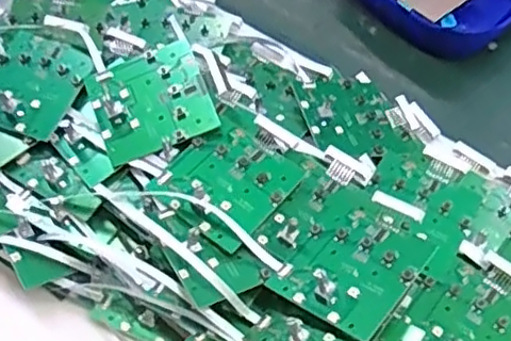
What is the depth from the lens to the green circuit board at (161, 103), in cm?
45.3
